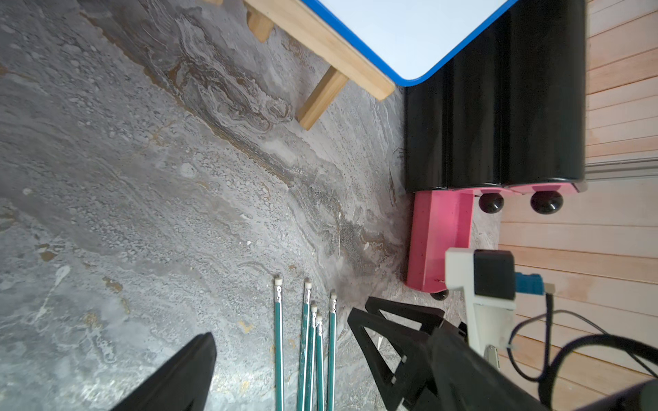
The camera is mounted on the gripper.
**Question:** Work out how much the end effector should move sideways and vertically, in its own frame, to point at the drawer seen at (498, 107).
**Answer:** The gripper should go 0.202 meters to the right and 0.067 meters up.

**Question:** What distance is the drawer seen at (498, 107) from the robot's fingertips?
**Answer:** The gap is 0.308 meters.

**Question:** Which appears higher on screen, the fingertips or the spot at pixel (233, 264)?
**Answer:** The spot at pixel (233, 264) is higher in the image.

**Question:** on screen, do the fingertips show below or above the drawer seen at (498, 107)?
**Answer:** In the frame, the fingertips are below the drawer seen at (498, 107).

